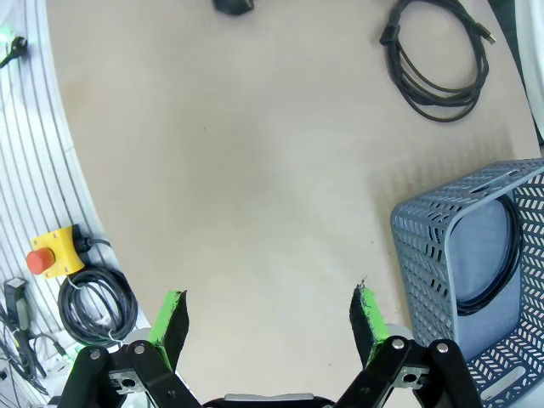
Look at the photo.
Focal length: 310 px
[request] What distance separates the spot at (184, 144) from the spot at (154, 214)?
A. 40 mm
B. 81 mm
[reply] B
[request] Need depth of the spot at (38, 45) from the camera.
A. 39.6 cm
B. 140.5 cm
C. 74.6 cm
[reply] A
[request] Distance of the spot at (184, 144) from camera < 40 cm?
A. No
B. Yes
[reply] B
